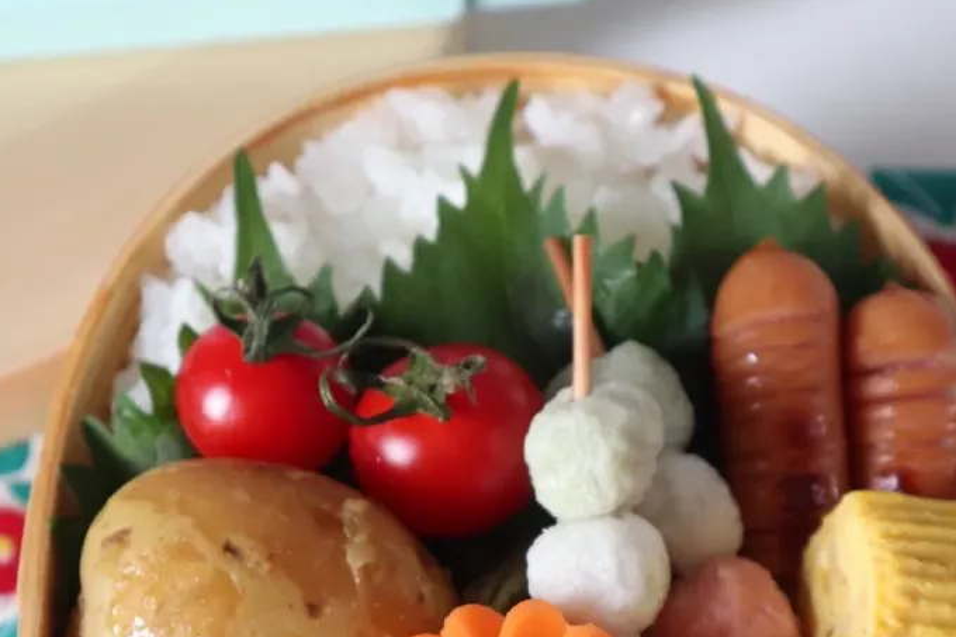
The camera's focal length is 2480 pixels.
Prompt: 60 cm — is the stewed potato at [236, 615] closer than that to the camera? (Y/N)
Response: Y

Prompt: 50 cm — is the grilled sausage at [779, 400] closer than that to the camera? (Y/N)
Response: Y

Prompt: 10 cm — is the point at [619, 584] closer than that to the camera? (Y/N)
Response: N

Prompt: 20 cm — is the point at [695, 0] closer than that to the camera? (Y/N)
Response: N

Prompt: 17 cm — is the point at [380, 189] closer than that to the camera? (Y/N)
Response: N

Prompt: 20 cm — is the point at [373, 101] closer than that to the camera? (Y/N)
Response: N

